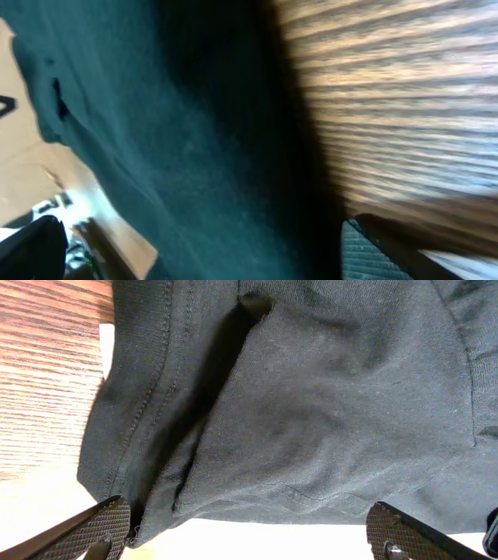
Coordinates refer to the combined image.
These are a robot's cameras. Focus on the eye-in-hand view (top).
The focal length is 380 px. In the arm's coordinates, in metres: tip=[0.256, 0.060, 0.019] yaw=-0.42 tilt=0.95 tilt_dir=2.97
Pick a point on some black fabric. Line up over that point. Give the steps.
Black fabric: at (171, 124)
Where the gripper would land: (235, 215)
Error right in the picture ≈ -0.022 m
Error up in the picture ≈ 0.020 m
Picture right, in the arm's axes = (cos(yaw), sin(yaw)) = (cos(-0.42), sin(-0.42)) = (0.913, -0.408)
Picture up, in the arm's axes = (-sin(yaw), cos(yaw)) = (0.408, 0.913)
Move = error right × picture right + error up × picture up = -0.022 × (0.913, -0.408) + 0.020 × (0.408, 0.913) = (-0.012, 0.027) m
Goal = tip + move = (0.256, 0.060) + (-0.012, 0.027) = (0.244, 0.087) m
Length of the move = √((-0.012)² + 0.027²) = 0.030 m
Already lined up (within 0.02 m)? 0.030 ≥ 0.02, so no
